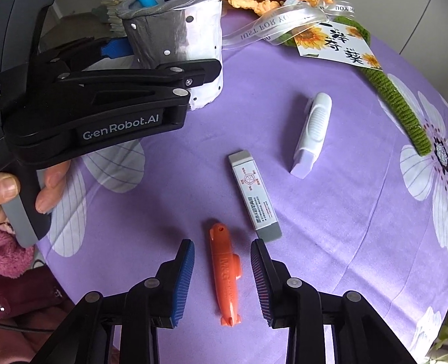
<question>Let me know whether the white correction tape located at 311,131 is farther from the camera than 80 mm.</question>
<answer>Yes.</answer>
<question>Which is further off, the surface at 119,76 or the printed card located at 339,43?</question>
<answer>The printed card located at 339,43 sits farther back.</answer>
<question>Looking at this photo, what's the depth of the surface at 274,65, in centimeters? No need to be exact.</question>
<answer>That's 18 cm.</answer>
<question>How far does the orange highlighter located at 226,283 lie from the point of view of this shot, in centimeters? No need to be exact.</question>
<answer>The orange highlighter located at 226,283 sits about 11 cm away.</answer>
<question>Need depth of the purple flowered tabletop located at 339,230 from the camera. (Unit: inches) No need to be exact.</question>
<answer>Somewhere near 5 in.</answer>
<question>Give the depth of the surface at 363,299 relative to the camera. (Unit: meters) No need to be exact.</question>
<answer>It's roughly 0.06 m from the lens.</answer>
